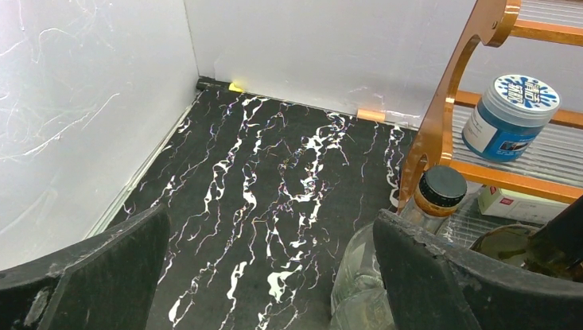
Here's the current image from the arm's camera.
Prompt: What's the distance from my viewpoint to the spot at (340, 120)?
Response: about 639 mm

Prompt: If you measured from the camera, would the spot at (474, 144) or the spot at (121, 11) be closer?
Response: the spot at (474, 144)

Prompt: Checking: how far is the spot at (157, 76) from my camera right now?
Response: about 578 mm

Prompt: Give me the depth of the spot at (5, 248).
Response: about 370 mm

Prompt: Has the spot at (19, 117) got more than 200 mm of space between it and the camera?
Response: yes

